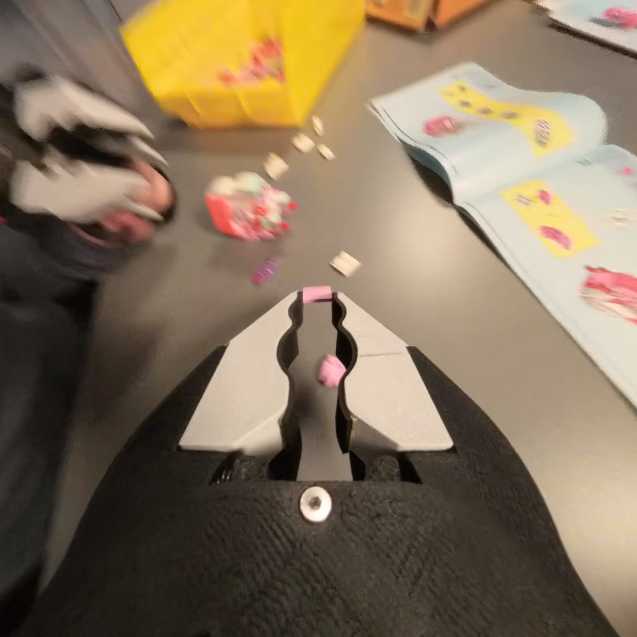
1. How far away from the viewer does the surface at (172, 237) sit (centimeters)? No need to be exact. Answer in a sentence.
The surface at (172, 237) lies at roughly 29 cm from the camera.
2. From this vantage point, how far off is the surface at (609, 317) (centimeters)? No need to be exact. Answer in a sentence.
The distance between the lens and the surface at (609, 317) is 16 cm.
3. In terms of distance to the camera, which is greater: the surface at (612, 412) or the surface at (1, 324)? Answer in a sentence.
As for the surface at (612, 412) and the surface at (1, 324), the farther away is the surface at (1, 324).
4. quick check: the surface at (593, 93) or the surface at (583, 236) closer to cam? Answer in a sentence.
Between the surface at (593, 93) and the surface at (583, 236), the lens is nearest to the surface at (583, 236).
